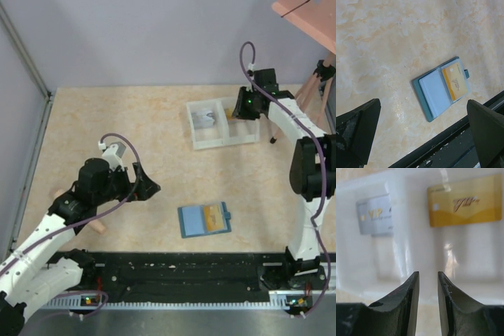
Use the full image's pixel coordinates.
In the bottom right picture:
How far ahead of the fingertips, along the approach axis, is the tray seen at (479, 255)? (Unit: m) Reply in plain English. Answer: To be level with the tray seen at (479, 255), the gripper must still advance 0.060 m.
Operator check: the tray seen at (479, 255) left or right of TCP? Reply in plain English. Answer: Horizontally, the tray seen at (479, 255) is offset from the gripper to the right.
